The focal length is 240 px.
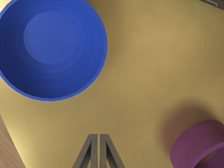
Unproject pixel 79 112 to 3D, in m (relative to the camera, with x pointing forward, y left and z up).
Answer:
(0.264, 0.035, -0.032)

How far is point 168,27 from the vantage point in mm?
240

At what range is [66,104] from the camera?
25.7 cm

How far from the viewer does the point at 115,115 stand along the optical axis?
27.3cm

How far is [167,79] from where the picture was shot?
0.266 metres

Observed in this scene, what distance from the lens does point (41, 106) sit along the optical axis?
25.3 centimetres

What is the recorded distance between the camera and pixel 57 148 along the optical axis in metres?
0.280

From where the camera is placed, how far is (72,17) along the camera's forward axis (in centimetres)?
21.2

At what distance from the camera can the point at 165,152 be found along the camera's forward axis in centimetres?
31.4

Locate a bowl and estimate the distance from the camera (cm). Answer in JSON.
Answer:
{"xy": [48, 44], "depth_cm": 22.2}
